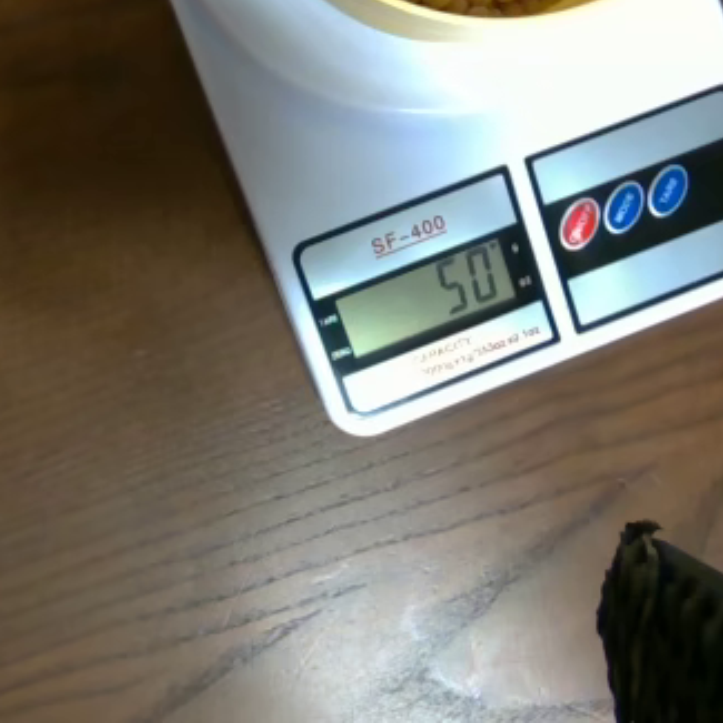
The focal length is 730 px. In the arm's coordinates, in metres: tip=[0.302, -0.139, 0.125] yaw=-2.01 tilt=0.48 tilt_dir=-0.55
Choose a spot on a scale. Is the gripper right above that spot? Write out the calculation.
Scale: pixel (292, 112)
Spot straight below the gripper: (246, 438)
Offset right in the image ≈ 0.011 m
Offset up in the image ≈ 0.096 m
Image right, in the arm's axes = (cos(yaw), sin(yaw)) = (cos(-2.01), sin(-2.01)) = (-0.425, -0.905)
Image up, in the arm's axes = (-sin(yaw), cos(yaw)) = (0.905, -0.425)
Move = offset right × image right + offset up × image up = 0.011 × (-0.425, -0.905) + 0.096 × (0.905, -0.425) = (0.082, -0.051) m
New position = tip + move = (0.302, -0.139) + (0.082, -0.051) = (0.384, -0.190) m
Distance to move = √(0.082² + (-0.051)²) = 0.097 m
Lined up (within 0.02 m)? 0.097 ≥ 0.02, so no
